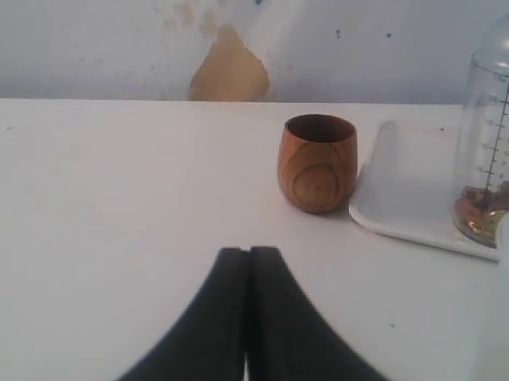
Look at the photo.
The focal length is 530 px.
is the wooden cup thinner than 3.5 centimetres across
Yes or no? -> no
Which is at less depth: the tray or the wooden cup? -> the wooden cup
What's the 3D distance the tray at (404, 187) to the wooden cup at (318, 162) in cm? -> approximately 10.7 centimetres
